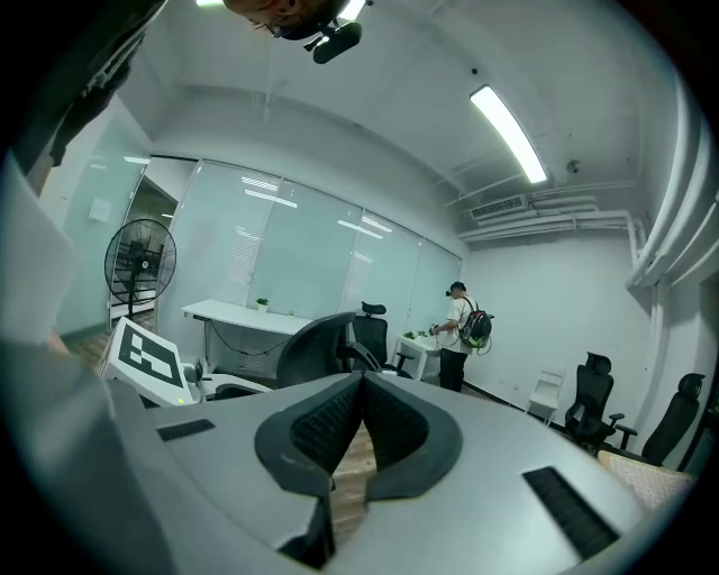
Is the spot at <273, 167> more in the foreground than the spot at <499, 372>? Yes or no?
Yes.

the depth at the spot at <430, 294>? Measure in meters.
Approx. 2.63 m.

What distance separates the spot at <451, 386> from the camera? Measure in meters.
Approx. 1.98 m.

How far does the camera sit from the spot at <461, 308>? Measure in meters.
Approx. 1.78 m.

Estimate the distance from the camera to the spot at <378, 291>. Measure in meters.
Approx. 2.26 m.

